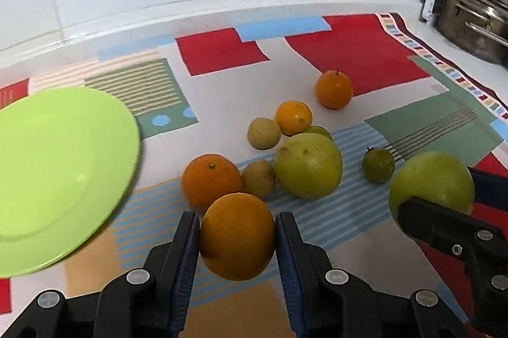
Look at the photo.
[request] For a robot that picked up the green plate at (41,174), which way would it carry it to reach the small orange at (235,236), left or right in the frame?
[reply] right
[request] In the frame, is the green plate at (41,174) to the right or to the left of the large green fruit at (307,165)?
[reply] left
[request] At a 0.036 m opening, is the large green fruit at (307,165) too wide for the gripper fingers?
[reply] yes
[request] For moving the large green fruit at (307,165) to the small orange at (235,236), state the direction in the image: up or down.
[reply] down
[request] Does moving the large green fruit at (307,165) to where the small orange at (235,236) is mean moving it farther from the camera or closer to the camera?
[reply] closer
